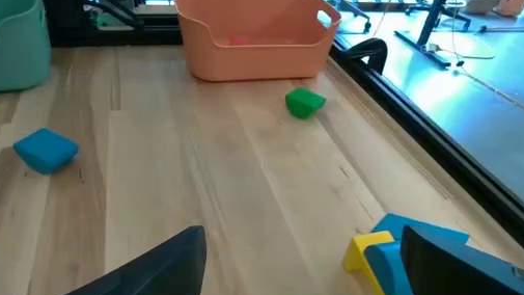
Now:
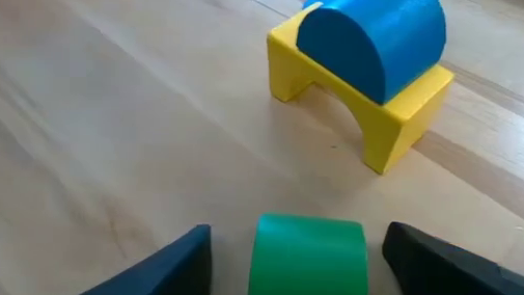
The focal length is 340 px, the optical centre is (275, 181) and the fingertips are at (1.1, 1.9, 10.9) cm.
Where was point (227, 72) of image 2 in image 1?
[325, 239]
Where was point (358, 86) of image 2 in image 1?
[383, 289]
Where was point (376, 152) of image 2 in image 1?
out of view
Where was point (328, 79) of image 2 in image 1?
[371, 277]
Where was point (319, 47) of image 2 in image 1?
[372, 260]
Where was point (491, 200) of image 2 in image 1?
out of view
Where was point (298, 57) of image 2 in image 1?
[361, 259]
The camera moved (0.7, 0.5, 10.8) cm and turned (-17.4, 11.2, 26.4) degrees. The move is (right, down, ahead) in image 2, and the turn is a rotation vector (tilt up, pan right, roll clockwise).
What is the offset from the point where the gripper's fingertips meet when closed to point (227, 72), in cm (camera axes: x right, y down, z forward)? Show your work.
Same point in image 1: (325, 239)
Lens distortion: small
With the camera's turn undone = (325, 239) rotated by (17.4, -11.2, -26.4) degrees = (257, 125)
Shift in y = 125 - 72 = 53 px
Pixels from centre = 125 - 181 = -56 px
Depth = (focal length * move down - pixels from centre * move ahead) / shift = (340 * 0.5 - (-56) * 10.8) / 53 = (170 - (-604.8)) / 53 = 774.8 / 53 = 14.6 cm
Right of the camera = (x - centre x) * depth / focal length = (227 - 275) * 14.6 / 340 = -2.1 cm
Down from the camera = (y - centre y) * depth / focal length = (72 - 181) * 14.6 / 340 = -4.7 cm
From the fingertips = (right, down, depth) - fingertips = (-2.1, -4.7, 14.6) - (1.1, 1.9, 10.9) = (-3.2, -6.6, 3.7) cm
Between the fingers? no
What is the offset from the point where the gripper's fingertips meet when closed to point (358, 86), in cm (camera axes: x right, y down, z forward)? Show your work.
Same point in image 1: (383, 289)
Lens distortion: small
With the camera's turn undone = (383, 289) rotated by (17.4, -11.2, -26.4) degrees = (324, 143)
Shift in y = 143 - 86 = 57 px
Pixels from centre = 143 - 181 = -38 px
Depth = (focal length * move down - pixels from centre * move ahead) / shift = (340 * 0.5 - (-38) * 10.8) / 57 = (170 - (-410.4)) / 57 = 580.4 / 57 = 10.2 cm
Right of the camera = (x - centre x) * depth / focal length = (358 - 275) * 10.2 / 340 = 2.5 cm
Down from the camera = (y - centre y) * depth / focal length = (86 - 181) * 10.2 / 340 = -2.8 cm
From the fingertips = (right, down, depth) - fingertips = (2.5, -2.8, 10.2) - (1.1, 1.9, 10.9) = (1.4, -4.7, -0.7) cm
Between the fingers? no
